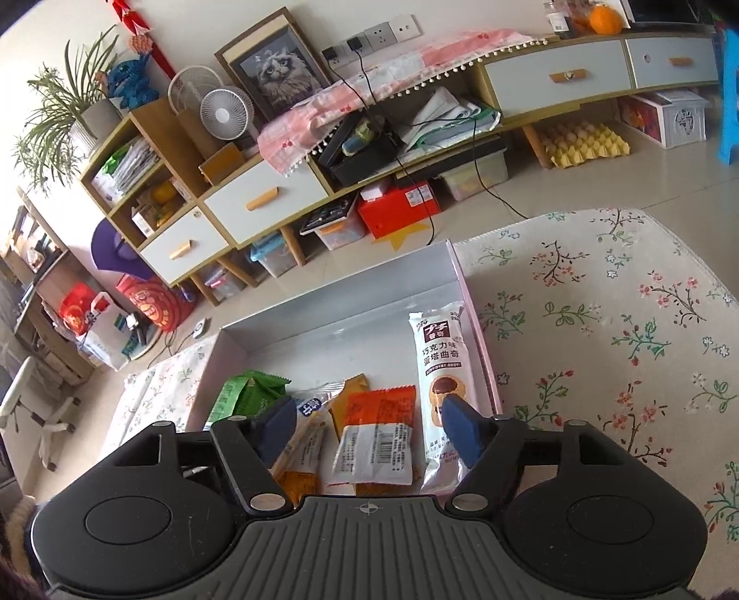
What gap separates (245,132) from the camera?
38.07 inches

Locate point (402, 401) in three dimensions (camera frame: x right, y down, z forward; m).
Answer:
(0.021, 0.054, 0.221)

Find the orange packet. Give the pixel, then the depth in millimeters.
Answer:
(377, 429), 207 millimeters

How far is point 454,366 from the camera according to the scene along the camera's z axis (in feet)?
0.689

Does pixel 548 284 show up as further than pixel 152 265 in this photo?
No

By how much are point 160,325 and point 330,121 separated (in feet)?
3.901

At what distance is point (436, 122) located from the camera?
0.808 metres

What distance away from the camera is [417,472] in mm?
189

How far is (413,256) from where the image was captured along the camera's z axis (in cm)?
28.3

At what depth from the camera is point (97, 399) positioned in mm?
1511

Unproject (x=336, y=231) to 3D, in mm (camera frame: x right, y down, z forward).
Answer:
(-107, -281, 1071)

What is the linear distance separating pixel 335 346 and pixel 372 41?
104.3 cm

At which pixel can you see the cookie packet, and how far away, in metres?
(441,369), 0.210 metres

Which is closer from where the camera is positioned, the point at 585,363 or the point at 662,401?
the point at 662,401

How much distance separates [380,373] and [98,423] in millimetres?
1843

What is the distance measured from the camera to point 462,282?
0.757 ft

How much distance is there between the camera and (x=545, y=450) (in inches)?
3.00

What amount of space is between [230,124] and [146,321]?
1117 mm

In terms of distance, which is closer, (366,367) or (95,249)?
(366,367)
